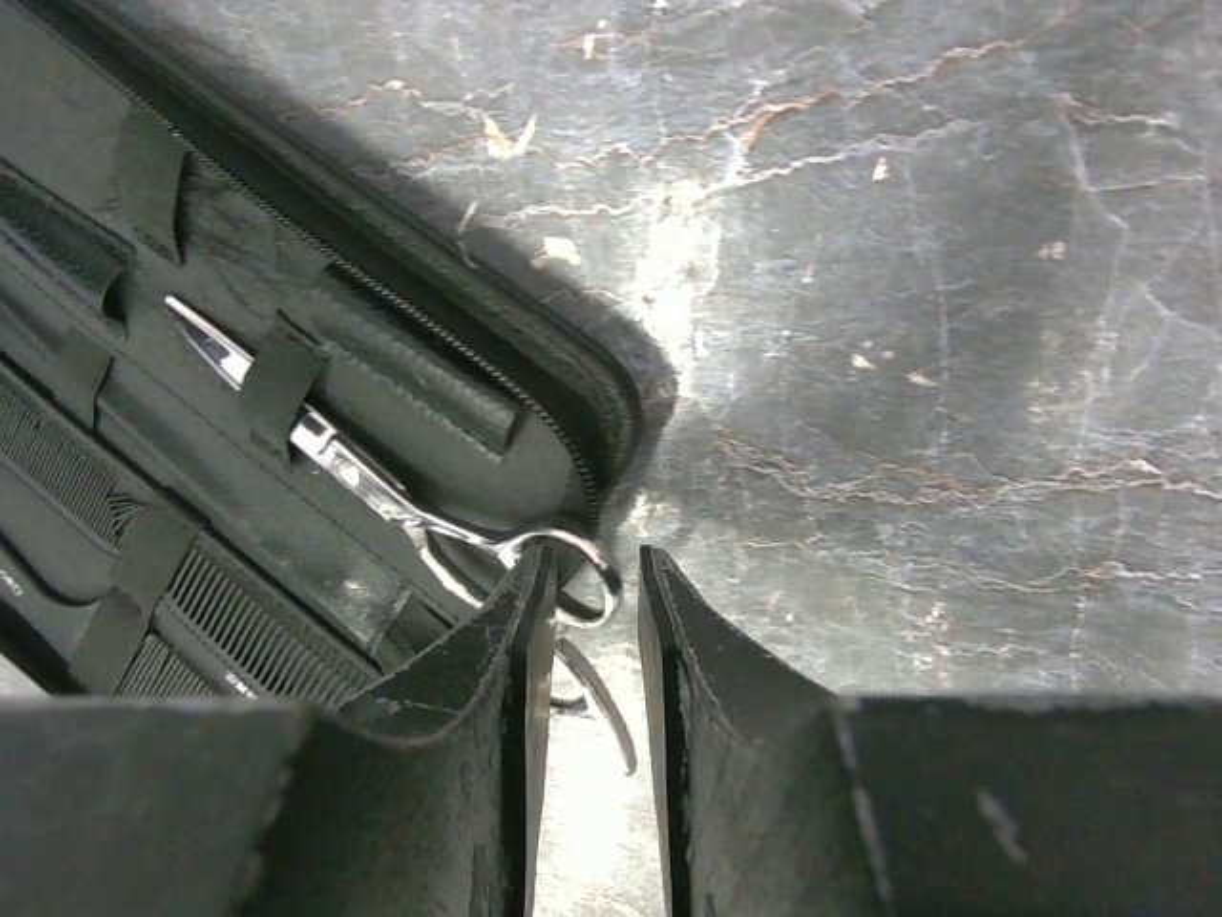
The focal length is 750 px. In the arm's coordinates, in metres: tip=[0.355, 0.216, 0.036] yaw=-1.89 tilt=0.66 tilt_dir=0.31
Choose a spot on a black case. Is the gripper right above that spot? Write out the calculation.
Black case: at (146, 190)
Where the gripper would land: (642, 519)
Error right in the picture: about -0.122 m
Error up in the picture: about 0.071 m
Picture right, in the arm's axes = (cos(yaw), sin(yaw)) = (cos(-1.89), sin(-1.89)) = (-0.314, -0.949)
Picture up, in the arm's axes = (-sin(yaw), cos(yaw)) = (0.949, -0.314)
Move = error right * picture right + error up * picture up = -0.122 * (-0.314, -0.949) + 0.071 * (0.949, -0.314) = (0.106, 0.093) m
Goal = tip + move = (0.355, 0.216) + (0.106, 0.093) = (0.461, 0.309) m
Distance to move = sqrt(0.106^2 + 0.093^2) = 0.141 m
Lined up (within 0.02 m)? 0.141 >= 0.02, so no
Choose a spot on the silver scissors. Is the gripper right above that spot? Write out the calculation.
Silver scissors: at (329, 447)
Where the gripper would land: (642, 519)
Error right in the picture: about -0.072 m
Error up in the picture: about 0.013 m
Picture right, in the arm's axes = (cos(yaw), sin(yaw)) = (cos(-1.89), sin(-1.89)) = (-0.314, -0.949)
Picture up, in the arm's axes = (-sin(yaw), cos(yaw)) = (0.949, -0.314)
Move = error right * picture right + error up * picture up = -0.072 * (-0.314, -0.949) + 0.013 * (0.949, -0.314) = (0.035, 0.064) m
Goal = tip + move = (0.355, 0.216) + (0.035, 0.064) = (0.390, 0.280) m
Distance to move = sqrt(0.035^2 + 0.064^2) = 0.073 m
Lined up (within 0.02 m)? 0.073 >= 0.02, so no
